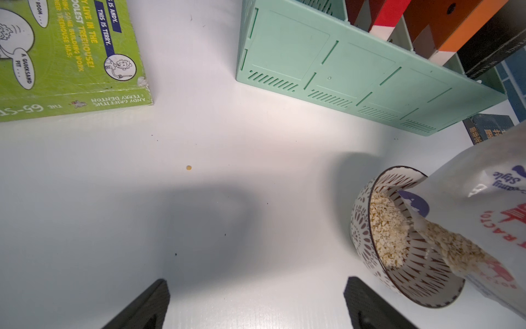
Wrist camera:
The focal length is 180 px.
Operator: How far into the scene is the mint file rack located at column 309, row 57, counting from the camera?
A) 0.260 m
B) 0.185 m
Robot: B
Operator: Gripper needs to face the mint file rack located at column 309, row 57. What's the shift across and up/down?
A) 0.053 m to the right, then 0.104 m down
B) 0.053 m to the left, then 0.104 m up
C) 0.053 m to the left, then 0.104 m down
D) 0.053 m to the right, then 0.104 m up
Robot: D
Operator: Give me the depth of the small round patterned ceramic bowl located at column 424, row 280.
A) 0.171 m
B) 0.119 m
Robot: A
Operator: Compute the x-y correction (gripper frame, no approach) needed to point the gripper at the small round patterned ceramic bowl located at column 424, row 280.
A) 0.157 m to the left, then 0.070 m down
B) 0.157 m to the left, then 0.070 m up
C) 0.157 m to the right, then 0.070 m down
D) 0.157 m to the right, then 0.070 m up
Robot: C
